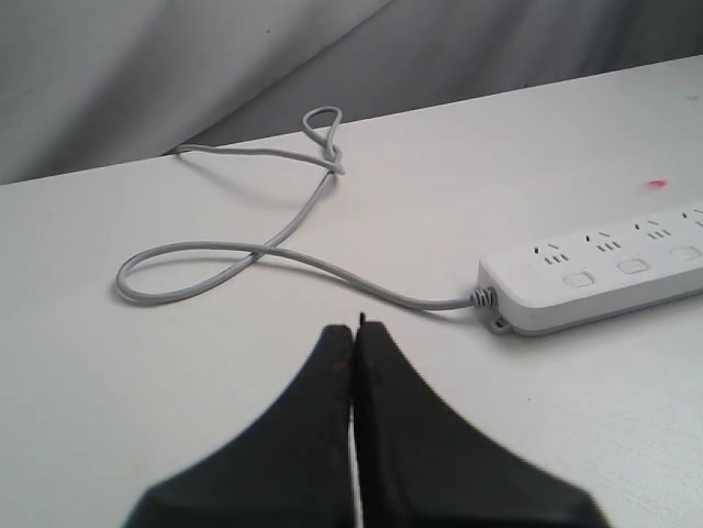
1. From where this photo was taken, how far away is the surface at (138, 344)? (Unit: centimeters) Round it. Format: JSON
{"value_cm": 40}
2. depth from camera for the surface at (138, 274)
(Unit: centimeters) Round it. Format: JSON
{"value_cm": 47}
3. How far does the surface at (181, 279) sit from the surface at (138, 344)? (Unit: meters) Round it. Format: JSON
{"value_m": 0.07}
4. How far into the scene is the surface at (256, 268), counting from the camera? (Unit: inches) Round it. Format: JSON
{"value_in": 18}
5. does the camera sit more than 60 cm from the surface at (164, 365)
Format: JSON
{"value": false}
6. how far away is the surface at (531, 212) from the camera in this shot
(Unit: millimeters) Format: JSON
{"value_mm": 503}
